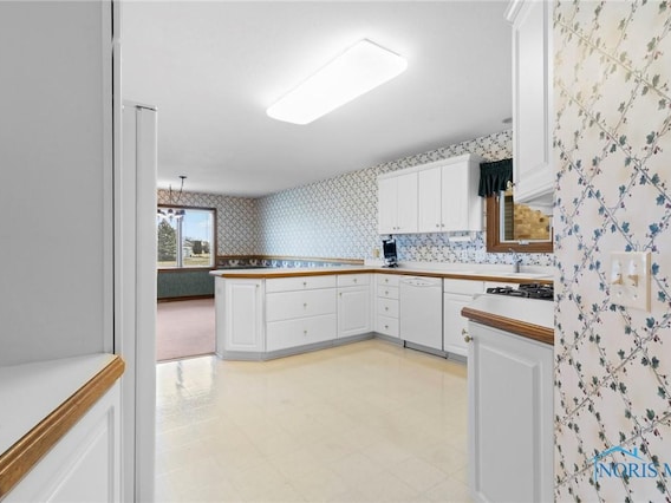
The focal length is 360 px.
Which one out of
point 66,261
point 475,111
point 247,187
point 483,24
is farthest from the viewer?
point 247,187

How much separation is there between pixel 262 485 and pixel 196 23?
8.06 feet

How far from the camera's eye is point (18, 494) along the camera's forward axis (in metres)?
0.48

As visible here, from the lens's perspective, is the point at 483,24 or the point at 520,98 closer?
the point at 520,98

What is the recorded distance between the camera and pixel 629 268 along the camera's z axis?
743 millimetres

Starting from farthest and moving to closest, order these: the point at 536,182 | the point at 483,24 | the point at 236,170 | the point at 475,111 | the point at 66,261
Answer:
the point at 236,170
the point at 475,111
the point at 483,24
the point at 536,182
the point at 66,261

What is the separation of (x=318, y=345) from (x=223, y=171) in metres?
3.56

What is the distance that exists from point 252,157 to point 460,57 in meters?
3.44

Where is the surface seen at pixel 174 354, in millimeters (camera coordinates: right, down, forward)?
(-1695, 1089, 3840)

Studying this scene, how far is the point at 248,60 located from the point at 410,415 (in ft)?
8.65

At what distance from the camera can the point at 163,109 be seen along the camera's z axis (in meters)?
3.37

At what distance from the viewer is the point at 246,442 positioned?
2093 millimetres

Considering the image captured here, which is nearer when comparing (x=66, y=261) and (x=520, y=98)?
(x=66, y=261)

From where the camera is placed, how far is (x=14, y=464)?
0.45 m

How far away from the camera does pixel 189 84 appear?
2.85 metres

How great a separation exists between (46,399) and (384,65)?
2430 mm

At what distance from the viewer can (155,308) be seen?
4.94 ft

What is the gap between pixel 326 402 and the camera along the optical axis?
2.64 metres

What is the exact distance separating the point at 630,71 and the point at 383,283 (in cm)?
378

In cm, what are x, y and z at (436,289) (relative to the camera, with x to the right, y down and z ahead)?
(106, 40, 378)

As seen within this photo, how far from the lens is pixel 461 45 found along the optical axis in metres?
2.26

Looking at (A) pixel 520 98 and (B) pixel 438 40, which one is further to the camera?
(B) pixel 438 40

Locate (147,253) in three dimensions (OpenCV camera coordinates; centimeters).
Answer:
(-75, 1, 147)
